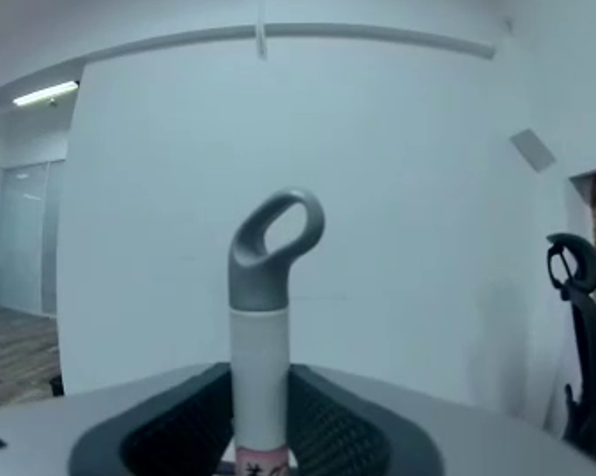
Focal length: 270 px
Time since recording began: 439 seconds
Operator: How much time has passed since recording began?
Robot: 439 seconds
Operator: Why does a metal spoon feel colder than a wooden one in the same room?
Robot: Metal conducts heat away from your hand faster than wood does.
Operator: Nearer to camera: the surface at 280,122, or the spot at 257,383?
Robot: The spot at 257,383
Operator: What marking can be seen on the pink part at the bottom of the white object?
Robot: Dark written characters
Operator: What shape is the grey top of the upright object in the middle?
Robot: A slanted oval loop
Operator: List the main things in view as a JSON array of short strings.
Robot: ["white bottle-like object with a grey loop top", "dark gripper fingers", "white table", "white wall or board", "ceiling light", "glass partition", "black chair", "wood-look floor"]
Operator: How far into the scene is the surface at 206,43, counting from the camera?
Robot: 108.6 cm
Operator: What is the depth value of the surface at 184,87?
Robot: 107.2 cm
